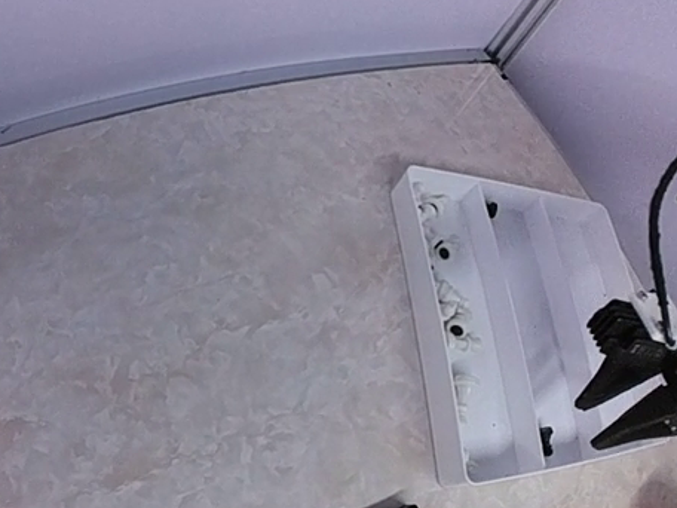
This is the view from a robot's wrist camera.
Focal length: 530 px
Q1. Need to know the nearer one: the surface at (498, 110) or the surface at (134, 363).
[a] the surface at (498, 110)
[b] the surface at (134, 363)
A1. [b]

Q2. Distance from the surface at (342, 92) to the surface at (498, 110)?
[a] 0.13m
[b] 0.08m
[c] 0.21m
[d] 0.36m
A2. [c]

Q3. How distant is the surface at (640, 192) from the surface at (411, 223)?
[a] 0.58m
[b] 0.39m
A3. [b]

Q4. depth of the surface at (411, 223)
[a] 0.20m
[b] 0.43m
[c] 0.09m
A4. [b]

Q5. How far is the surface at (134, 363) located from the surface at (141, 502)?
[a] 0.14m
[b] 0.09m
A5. [b]

